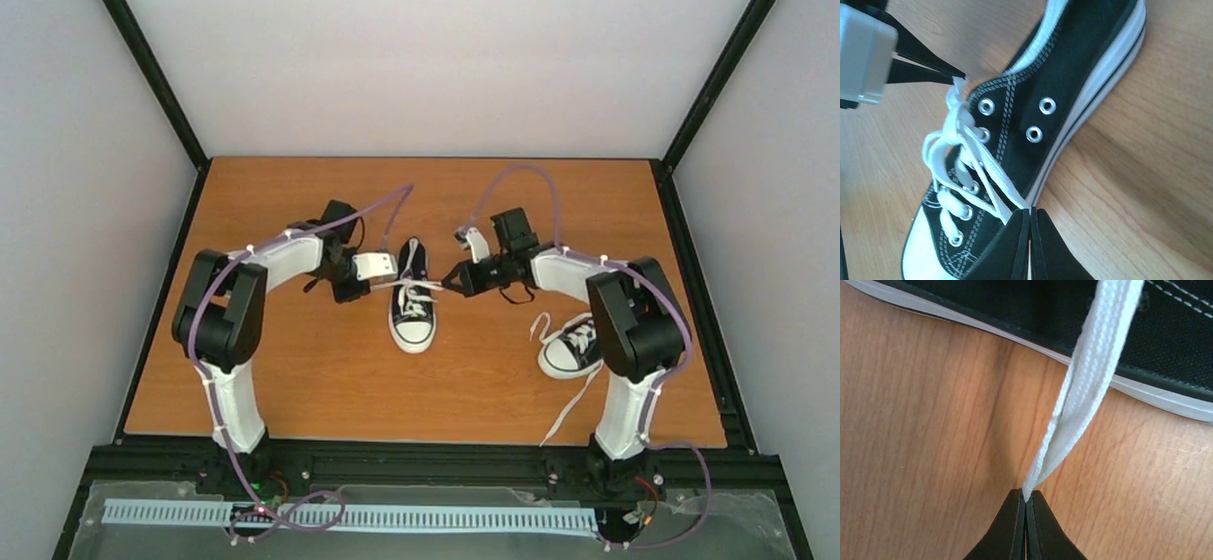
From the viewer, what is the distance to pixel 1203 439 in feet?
0.310

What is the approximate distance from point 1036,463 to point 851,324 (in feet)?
0.351

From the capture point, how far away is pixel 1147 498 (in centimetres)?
10.0

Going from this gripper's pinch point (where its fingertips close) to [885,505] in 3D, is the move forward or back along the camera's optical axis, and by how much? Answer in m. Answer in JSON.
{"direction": "forward", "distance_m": 0.019}

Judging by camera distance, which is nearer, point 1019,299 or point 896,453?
point 1019,299

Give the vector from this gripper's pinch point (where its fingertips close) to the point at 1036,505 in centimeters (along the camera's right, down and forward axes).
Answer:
(0.3, -0.6, -1.8)

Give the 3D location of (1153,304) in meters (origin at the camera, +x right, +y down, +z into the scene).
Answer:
(0.040, -0.036, 0.070)

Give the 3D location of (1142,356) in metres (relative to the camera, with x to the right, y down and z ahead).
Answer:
(0.037, -0.020, 0.071)

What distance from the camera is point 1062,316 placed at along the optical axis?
73 millimetres

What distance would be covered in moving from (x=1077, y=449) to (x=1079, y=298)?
59mm

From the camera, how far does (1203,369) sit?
70mm

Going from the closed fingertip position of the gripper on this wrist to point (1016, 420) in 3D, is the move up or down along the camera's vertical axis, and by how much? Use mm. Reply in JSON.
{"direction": "up", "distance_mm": 35}

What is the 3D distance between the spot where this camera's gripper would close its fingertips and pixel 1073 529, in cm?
2.8

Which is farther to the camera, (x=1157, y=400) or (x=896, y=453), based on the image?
(x=896, y=453)

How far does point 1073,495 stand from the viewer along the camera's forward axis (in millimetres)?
103

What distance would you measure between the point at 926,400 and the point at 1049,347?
0.203ft

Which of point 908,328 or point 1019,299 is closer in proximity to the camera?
point 1019,299

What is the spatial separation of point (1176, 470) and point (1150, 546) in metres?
0.036

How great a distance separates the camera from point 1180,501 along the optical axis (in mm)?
98

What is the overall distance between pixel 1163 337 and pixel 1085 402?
3.1 cm

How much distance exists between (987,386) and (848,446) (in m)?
0.077

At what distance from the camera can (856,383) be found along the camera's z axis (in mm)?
109

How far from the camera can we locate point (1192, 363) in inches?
2.77

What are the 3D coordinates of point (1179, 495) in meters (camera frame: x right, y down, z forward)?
(0.067, 0.032, 0.098)

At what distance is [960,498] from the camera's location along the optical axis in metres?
0.109
